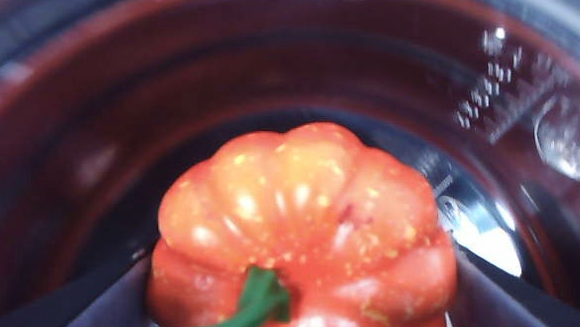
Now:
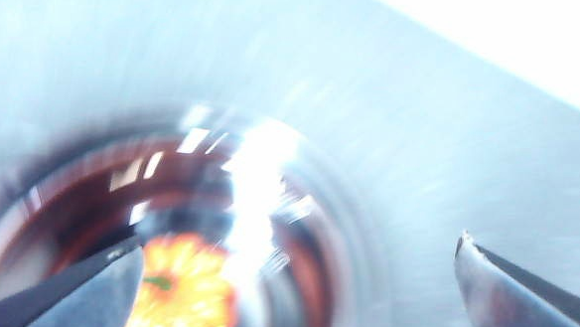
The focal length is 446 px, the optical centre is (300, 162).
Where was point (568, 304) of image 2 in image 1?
on the gripper
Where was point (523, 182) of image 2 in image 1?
out of view
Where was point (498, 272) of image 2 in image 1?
on the gripper
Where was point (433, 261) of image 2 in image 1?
out of view
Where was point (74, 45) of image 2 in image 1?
out of view
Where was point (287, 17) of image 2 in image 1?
out of view
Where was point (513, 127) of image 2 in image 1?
out of view
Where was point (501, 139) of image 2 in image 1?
out of view
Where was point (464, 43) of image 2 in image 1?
out of view
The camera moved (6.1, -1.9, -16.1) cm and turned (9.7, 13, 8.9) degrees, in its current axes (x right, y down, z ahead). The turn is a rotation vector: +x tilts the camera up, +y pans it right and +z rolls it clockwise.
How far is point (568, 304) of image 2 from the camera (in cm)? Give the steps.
Match in image 1: it moves with the camera, so can't triangulate
Depth by eye ≈ 9.3 cm
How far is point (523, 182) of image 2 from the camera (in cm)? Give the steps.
Match in image 1: out of view, so can't triangulate
Depth by eye ≈ 47.7 cm
